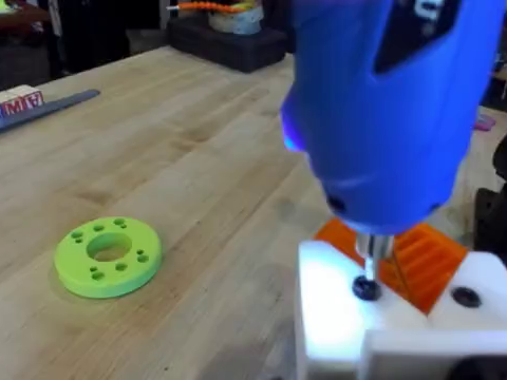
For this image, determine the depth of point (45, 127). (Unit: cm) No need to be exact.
56 centimetres
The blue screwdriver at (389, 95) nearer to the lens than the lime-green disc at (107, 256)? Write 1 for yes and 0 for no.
1
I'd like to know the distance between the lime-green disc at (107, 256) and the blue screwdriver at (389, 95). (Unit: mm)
347 millimetres
